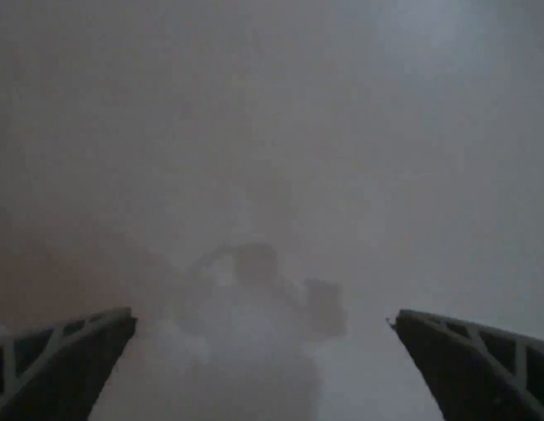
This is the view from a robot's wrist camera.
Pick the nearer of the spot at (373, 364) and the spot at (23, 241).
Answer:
the spot at (373, 364)
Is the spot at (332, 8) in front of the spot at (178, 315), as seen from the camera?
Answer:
yes
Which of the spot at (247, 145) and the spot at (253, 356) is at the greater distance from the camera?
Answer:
the spot at (253, 356)
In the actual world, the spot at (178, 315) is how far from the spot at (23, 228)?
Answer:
~7.7 inches
